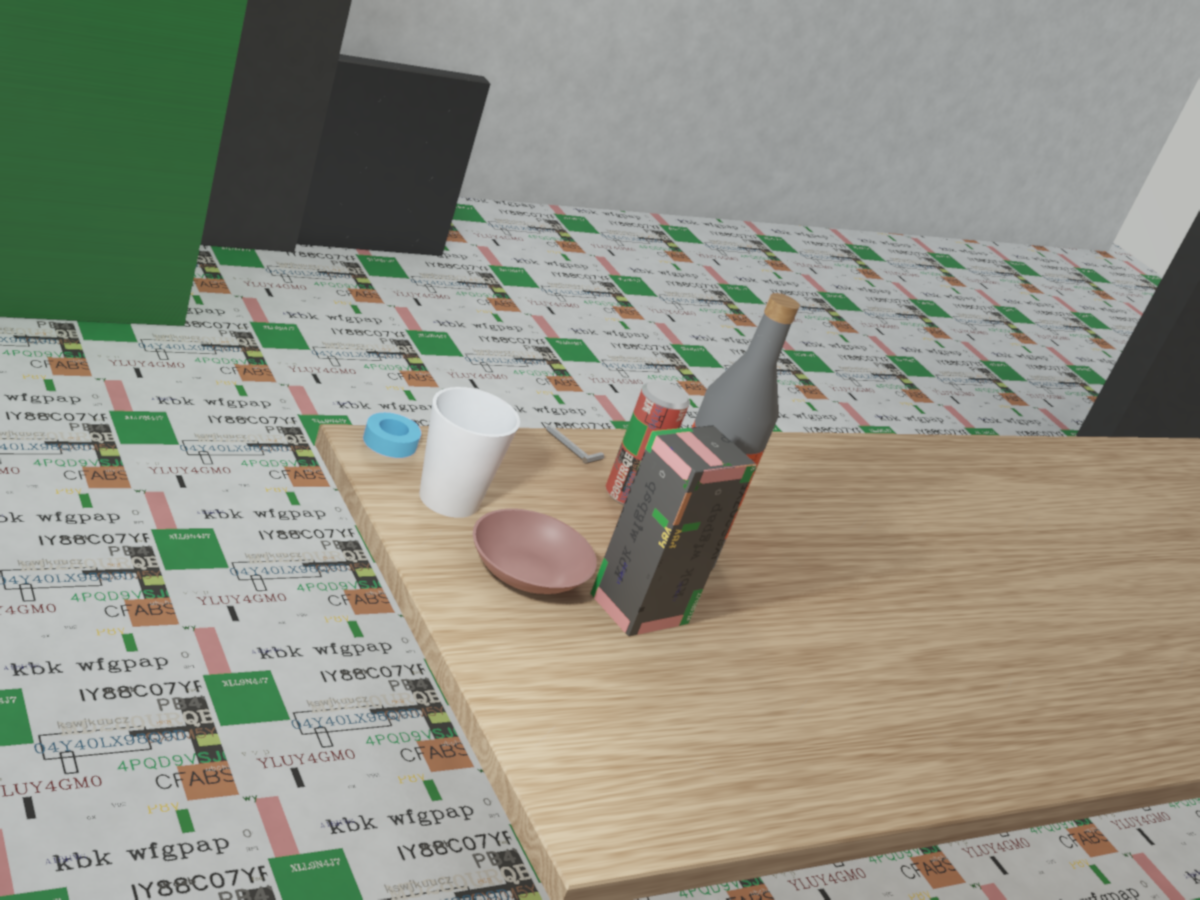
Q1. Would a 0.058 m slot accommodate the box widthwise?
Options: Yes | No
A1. No

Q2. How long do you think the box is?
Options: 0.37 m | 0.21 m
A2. 0.21 m

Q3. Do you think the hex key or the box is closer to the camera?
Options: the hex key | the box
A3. the box

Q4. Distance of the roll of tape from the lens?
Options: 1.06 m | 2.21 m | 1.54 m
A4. 1.54 m

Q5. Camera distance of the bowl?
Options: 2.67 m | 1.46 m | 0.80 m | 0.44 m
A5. 1.46 m

